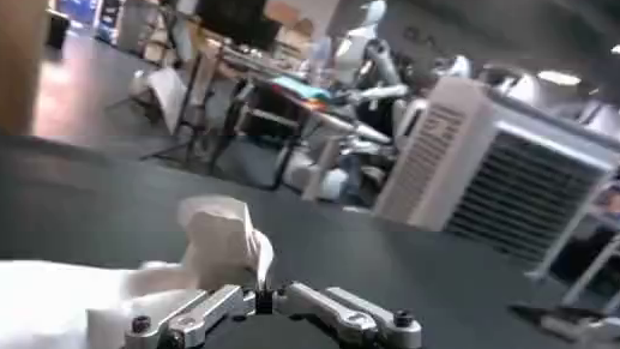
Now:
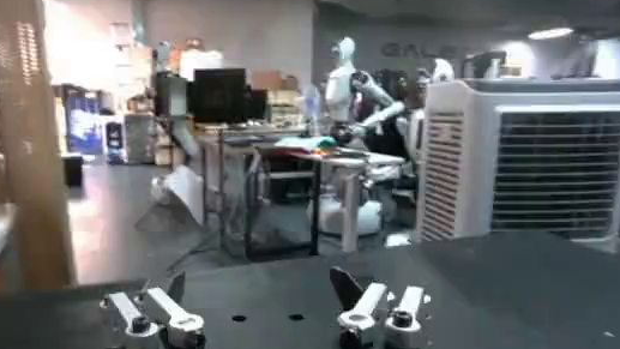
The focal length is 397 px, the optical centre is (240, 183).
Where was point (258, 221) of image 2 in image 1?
[227, 150]
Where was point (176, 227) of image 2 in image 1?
[146, 126]
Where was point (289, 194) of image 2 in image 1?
[265, 136]
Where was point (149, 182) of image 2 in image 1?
[132, 73]
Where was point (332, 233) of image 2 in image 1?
[294, 186]
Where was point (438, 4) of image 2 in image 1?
[476, 5]
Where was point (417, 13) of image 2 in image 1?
[453, 6]
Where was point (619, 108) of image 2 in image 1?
[599, 163]
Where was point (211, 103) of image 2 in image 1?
[224, 12]
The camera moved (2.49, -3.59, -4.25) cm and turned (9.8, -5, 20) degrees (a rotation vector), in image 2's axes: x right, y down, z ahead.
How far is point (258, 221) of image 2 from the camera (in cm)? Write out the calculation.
Same point in image 1: (227, 150)
Lens distortion: small
With the camera's turn undone = (227, 150) rotated by (-9.8, 5, -20) degrees = (262, 217)
Shift in x = 262 − 258 = 4 px, too small to triangulate
Depth ≈ 363.0 cm
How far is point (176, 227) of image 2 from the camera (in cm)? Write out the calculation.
Same point in image 1: (146, 126)
Lens distortion: small
With the camera's turn undone = (146, 126) rotated by (-9.8, 5, -20) degrees = (180, 222)
Shift in y = 222 − 227 = -5 px, too small to triangulate
Depth ≈ 343.9 cm
